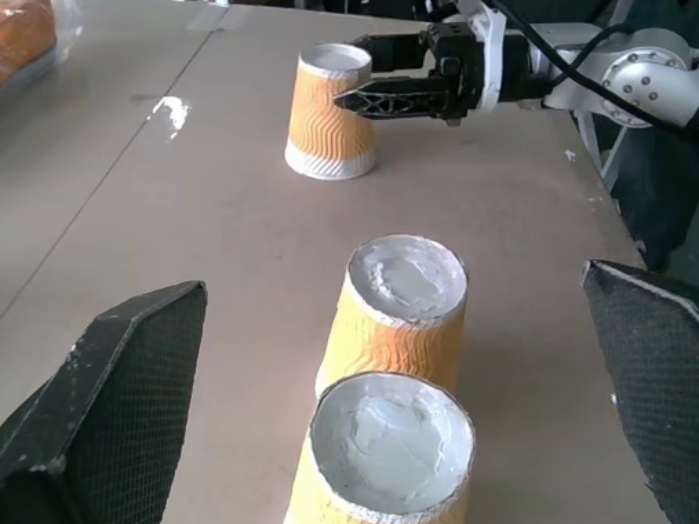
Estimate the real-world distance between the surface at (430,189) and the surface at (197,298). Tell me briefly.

roughly 34.4 cm

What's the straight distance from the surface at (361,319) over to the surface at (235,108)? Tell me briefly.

approx 34.1 cm

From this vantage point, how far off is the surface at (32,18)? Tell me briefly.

About 47.3 cm.

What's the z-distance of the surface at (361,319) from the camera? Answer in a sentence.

Its depth is about 21.3 cm.

